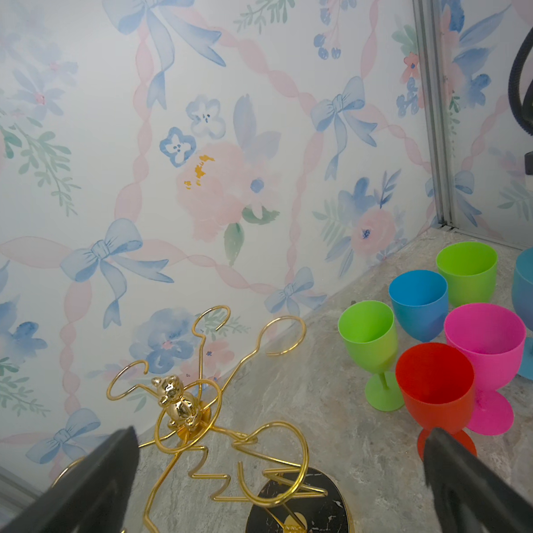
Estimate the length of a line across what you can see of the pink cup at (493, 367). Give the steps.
Real size ≈ 18.3 cm
Edges: (478, 303), (508, 429)
Apparent size = √((508 - 478)² + (429 - 303)²) = 130 px
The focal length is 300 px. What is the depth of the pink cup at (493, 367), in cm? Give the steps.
Distance = focal length · real size / apparent size = 300 · 18.3 / 130 = 42.2 cm
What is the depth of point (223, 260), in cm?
65.8
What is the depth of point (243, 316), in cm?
72.1
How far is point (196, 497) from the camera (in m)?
0.521
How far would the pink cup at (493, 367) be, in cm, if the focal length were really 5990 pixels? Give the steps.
Distance = focal length · real size / apparent size = 5990 · 18.3 / 130 = 843.2 cm
